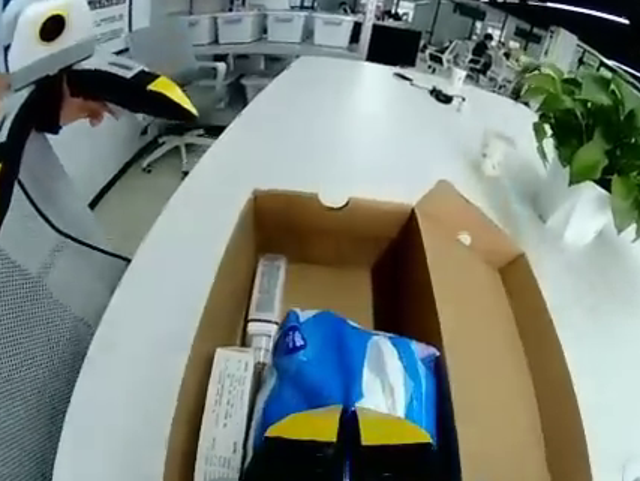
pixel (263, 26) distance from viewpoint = 6.1 ft.
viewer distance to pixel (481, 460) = 0.4 ft.
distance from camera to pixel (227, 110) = 6.9 ft.
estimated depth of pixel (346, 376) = 0.4 ft.
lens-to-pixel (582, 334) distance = 1.0 ft.
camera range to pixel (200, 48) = 5.8 ft.
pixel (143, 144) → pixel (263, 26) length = 3.9 ft.
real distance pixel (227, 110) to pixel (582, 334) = 7.7 ft.
